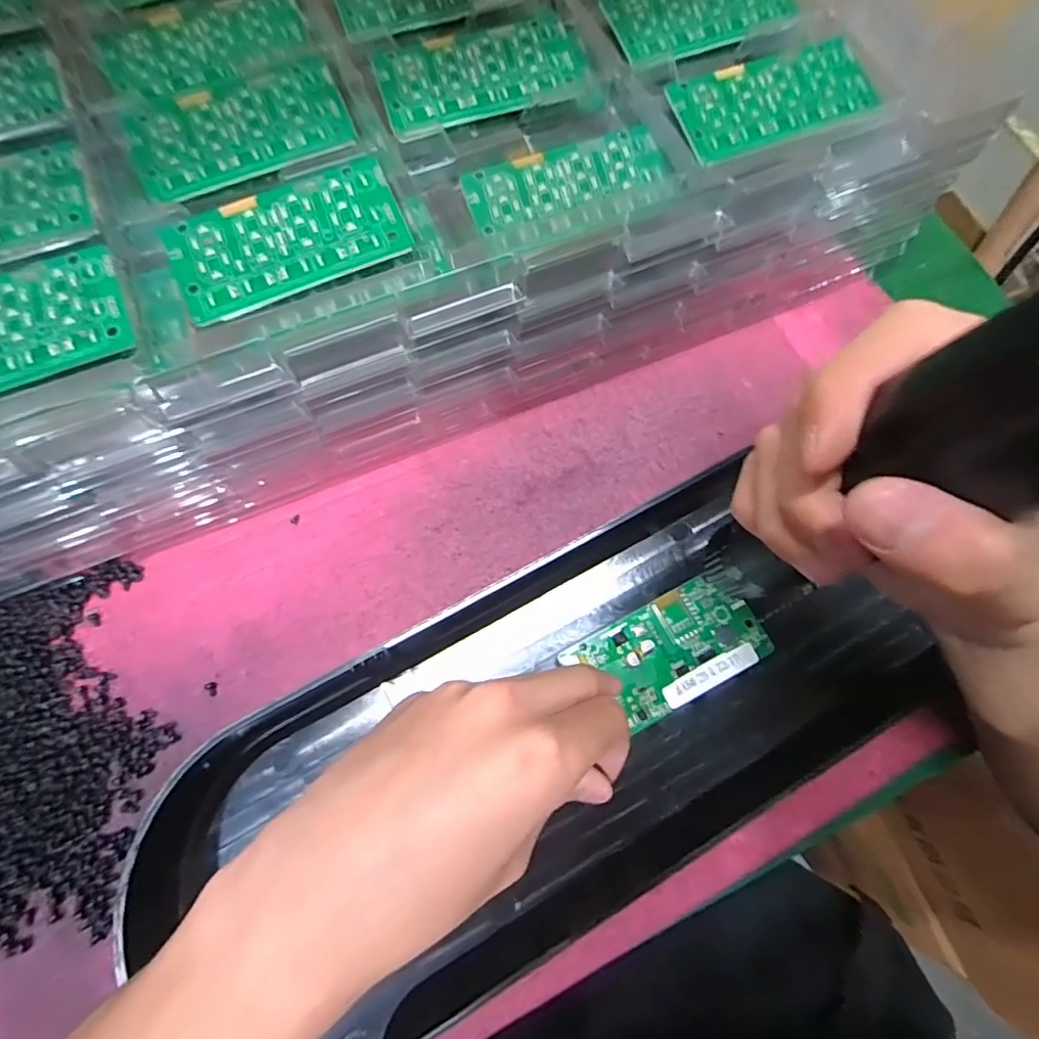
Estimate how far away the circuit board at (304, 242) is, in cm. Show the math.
Edge pixels: (176, 281), (395, 200)
Actual size ≈ 9.8 cm
Apparent size = √((395 - 176)² + (281 - 200)²) = 233 px
Focal length ≈ 590 px
Distance = focal length × actual size / apparent size = 590 × 9.8 / 233 = 24.8 cm
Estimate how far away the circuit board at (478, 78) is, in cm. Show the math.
Edge pixels: (380, 97), (582, 48)
Actual size ≈ 10.0 cm
Apparent size = √((582 - 380)² + (97 - 48)²) = 208 px
Distance = focal length × actual size / apparent size = 590 × 10.0 / 208 = 28.4 cm
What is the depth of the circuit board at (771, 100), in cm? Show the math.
Edge pixels: (680, 128), (864, 69)
Actual size ≈ 9.1 cm
Apparent size = √((864 - 680)² + (128 - 69)²) = 193 px
Distance = focal length × actual size / apparent size = 590 × 9.1 / 193 = 27.8 cm
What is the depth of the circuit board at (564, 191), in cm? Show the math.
Edge pixels: (471, 219), (666, 160)
Actual size ≈ 9.5 cm
Apparent size = √((666 - 471)² + (219 - 160)²) = 204 px
Distance = focal length × actual size / apparent size = 590 × 9.5 / 204 = 27.5 cm
